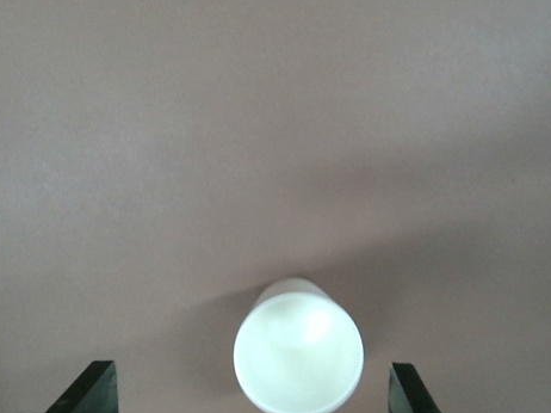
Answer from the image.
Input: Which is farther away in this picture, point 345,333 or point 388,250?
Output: Of the pair point 345,333 and point 388,250, the one farther out is point 388,250.
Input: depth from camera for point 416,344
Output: The z-distance from the camera to point 416,344 is 360 mm.
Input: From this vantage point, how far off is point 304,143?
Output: The distance between the lens and point 304,143 is 345 mm.
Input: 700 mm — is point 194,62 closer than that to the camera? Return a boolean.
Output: True
